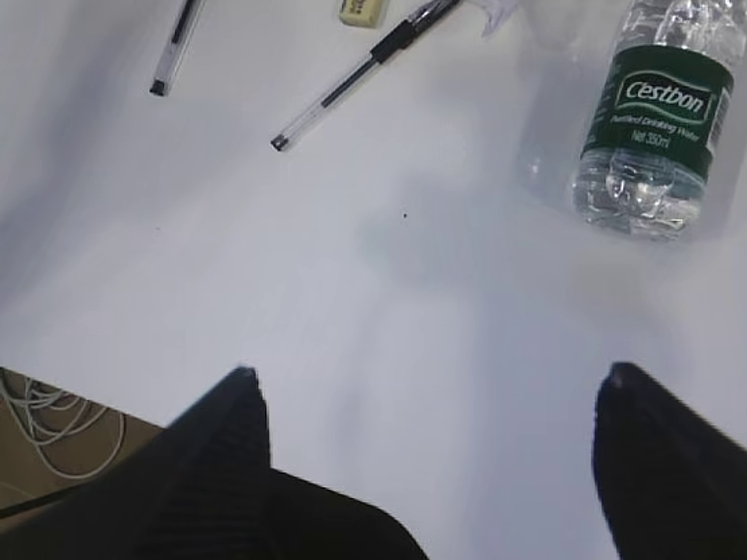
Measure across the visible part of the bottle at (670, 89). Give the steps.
Real size ≈ 5.9 cm
Edges: (608, 72), (729, 106)
Size in pixels = √((729 − 608)² + (106 − 72)²) = 126 px
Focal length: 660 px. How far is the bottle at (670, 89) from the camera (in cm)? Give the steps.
Distance from the camera = focal length × real size / size in pixels = 660 × 5.9 / 126 = 30.9 cm
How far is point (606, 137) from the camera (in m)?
0.316
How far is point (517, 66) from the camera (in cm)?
38.9
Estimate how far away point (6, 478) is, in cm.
124.9
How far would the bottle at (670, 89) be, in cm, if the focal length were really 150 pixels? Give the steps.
Distance from the camera = focal length × real size / size in pixels = 150 × 5.9 / 126 = 7.0 cm
